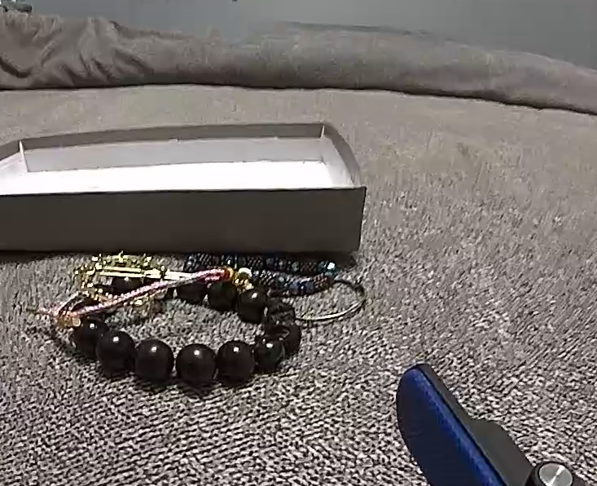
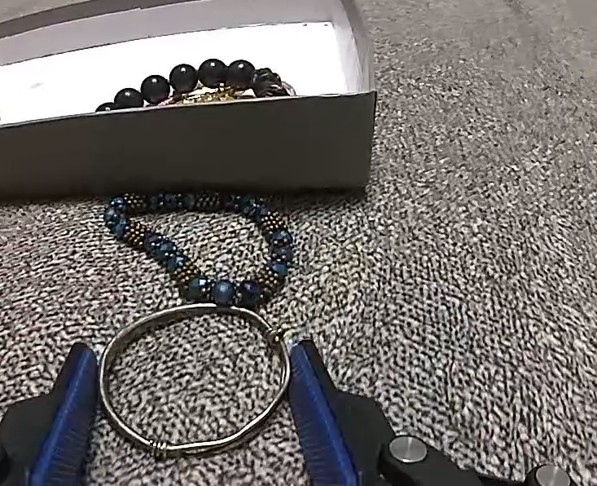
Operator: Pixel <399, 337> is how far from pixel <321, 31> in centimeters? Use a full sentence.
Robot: Pixel <321, 31> and pixel <399, 337> are 22.8 cm apart.
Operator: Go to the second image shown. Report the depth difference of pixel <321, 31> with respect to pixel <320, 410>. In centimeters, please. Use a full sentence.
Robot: Behind pixel <320, 410>, at a greater camera distance, sits pixel <321, 31>, by 20.1 cm.
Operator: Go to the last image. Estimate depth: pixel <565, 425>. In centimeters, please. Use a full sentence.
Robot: Measured from the camera, pixel <565, 425> is 10.7 cm away.
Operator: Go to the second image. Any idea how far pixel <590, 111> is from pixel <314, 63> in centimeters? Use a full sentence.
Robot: The distance from pixel <590, 111> to pixel <314, 63> is 15.4 cm.
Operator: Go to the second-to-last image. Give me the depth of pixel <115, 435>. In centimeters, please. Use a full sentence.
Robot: Seen from the camera, pixel <115, 435> lies at a depth of 15.0 cm.
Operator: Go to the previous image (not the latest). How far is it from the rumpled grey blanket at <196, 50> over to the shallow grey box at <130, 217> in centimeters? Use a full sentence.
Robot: A string stretched from the rumpled grey blanket at <196, 50> to the shallow grey box at <130, 217> would measure 75.6 cm.
